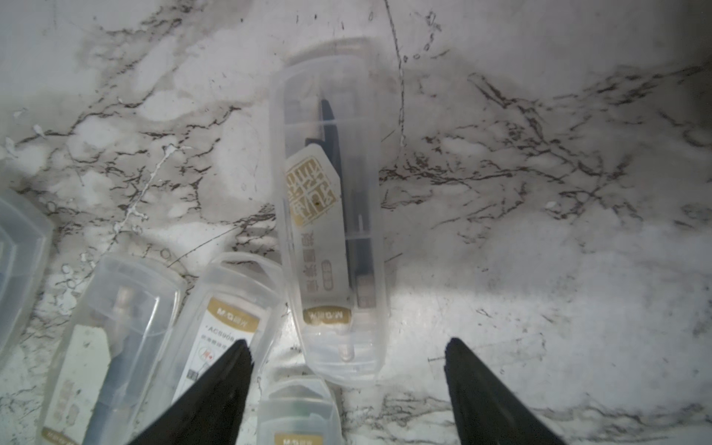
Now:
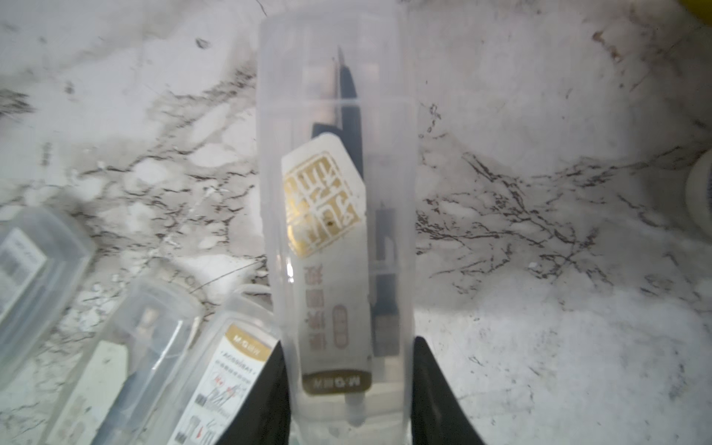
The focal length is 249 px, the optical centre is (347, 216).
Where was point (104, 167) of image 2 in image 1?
[42, 132]
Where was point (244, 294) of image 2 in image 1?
[224, 263]
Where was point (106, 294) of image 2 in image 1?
[77, 275]
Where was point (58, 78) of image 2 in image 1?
out of view
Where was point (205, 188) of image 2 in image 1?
[164, 147]
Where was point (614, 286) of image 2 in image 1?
[644, 221]
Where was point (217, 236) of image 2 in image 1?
[186, 202]
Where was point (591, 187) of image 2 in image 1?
[627, 104]
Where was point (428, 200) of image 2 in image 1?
[428, 138]
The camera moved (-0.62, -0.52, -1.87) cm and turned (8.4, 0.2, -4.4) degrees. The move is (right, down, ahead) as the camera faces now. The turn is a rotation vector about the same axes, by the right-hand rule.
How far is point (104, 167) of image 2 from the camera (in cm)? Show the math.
Match in image 1: (42, 132)
Lens distortion: small
Without the rotation = (42, 132) rotated by (-8.4, -0.2, 4.4) degrees = (59, 149)
Parallax in x = 59 - 104 = -45 px
Pixels from centre = 59 - 347 = -288 px
Depth = (focal length · move right - pixels from centre · move ahead) / parallax = (249 · (-0.62) - (-288) · (-1.87)) / (-45) = (-154.38 - 538.56) / (-45) = -692.94 / (-45) = 15.4 cm
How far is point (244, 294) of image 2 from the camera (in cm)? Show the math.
Match in image 1: (224, 263)
Lens distortion: small
Without the rotation = (224, 263) rotated by (-8.4, -0.2, 4.4) degrees = (214, 292)
Parallax in x = 214 - 244 = -30 px
Pixels from centre = 214 - 347 = -133 px
Depth = (focal length · move right - pixels from centre · move ahead) / parallax = (249 · (-0.62) - (-133) · (-1.87)) / (-30) = (-154.38 - 248.71) / (-30) = -403.09 / (-30) = 13.4 cm
